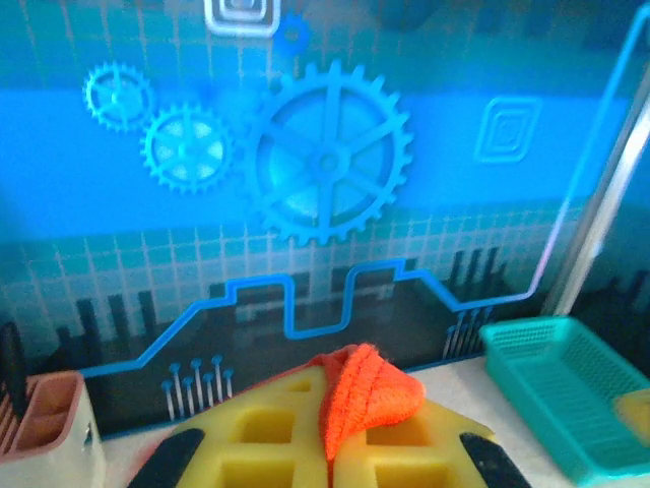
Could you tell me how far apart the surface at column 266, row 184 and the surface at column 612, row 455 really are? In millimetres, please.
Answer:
814 mm
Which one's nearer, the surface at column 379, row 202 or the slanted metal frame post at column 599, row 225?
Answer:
The surface at column 379, row 202
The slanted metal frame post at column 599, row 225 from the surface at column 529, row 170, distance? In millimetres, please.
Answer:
235 mm
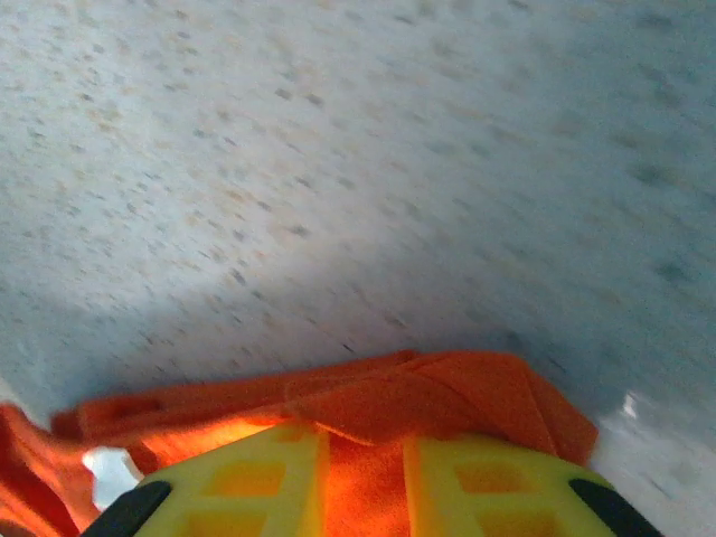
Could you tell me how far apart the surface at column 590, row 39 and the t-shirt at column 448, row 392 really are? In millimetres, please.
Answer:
64 mm
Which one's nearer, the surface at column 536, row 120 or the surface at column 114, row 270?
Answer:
The surface at column 536, row 120
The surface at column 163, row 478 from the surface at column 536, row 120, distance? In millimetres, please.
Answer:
85 mm
